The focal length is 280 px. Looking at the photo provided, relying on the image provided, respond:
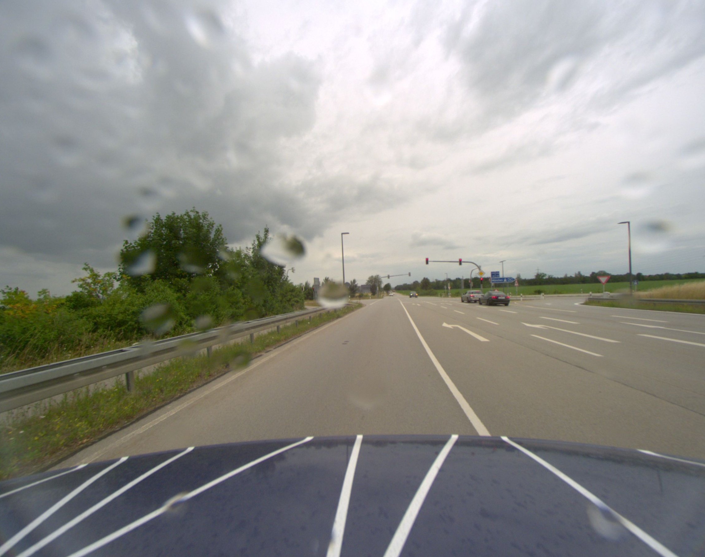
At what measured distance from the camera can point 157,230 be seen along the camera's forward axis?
44.8 feet

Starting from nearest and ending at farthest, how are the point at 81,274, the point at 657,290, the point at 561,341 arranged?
the point at 561,341, the point at 81,274, the point at 657,290

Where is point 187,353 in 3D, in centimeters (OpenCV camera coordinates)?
(-308, 141, 528)

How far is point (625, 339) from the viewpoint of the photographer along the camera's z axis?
8.32 m

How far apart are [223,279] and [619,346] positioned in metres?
16.9

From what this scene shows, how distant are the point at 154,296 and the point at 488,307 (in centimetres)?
2463

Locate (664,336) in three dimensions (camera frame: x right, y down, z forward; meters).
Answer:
(10.26, 1.89, 8.84)

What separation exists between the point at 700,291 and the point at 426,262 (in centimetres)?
2690

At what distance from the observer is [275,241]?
832 inches

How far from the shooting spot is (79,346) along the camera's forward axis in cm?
777

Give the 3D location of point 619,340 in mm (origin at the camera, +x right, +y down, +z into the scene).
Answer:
(8186, 1897, 8291)

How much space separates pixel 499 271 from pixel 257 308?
120 feet

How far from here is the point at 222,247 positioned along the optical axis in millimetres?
14639

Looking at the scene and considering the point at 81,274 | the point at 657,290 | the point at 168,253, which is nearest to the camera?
the point at 81,274

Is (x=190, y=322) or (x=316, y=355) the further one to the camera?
(x=190, y=322)

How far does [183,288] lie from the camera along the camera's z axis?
1313 centimetres

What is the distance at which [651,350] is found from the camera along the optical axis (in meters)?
6.79

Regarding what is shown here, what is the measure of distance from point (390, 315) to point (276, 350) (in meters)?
12.1

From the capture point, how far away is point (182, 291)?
46.1 ft

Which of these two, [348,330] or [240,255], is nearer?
[348,330]

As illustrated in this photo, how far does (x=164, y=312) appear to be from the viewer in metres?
10.4

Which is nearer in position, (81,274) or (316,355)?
(316,355)

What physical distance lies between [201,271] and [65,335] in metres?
7.34
